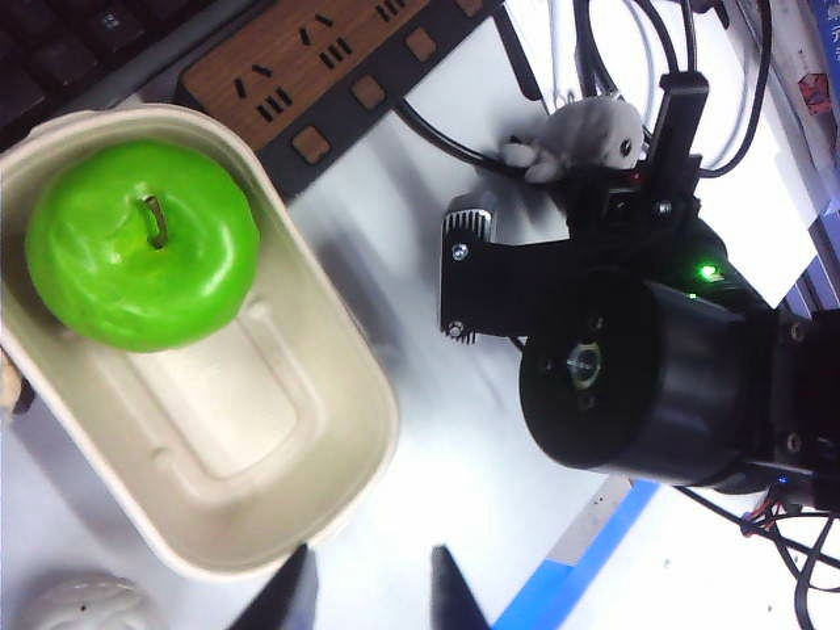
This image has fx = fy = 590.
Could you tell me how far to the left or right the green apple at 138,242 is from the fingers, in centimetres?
It's 9.5 centimetres to the left.
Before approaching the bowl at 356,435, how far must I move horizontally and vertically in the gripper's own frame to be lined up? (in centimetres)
In the gripper's own frame, pointing the fingers straight at the bowl at 356,435 calls for a shift of 2.8 centimetres to the left and 10.6 centimetres down.
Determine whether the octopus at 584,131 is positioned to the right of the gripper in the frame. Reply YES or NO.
YES
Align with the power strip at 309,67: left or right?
Left, I think.
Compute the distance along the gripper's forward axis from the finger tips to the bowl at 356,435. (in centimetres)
The bowl at 356,435 is 15.5 centimetres ahead.
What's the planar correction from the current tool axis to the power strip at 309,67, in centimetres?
It's 5.1 centimetres to the left and 4.5 centimetres up in the gripper's frame.
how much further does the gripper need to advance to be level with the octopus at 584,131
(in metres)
About 0.271 metres.
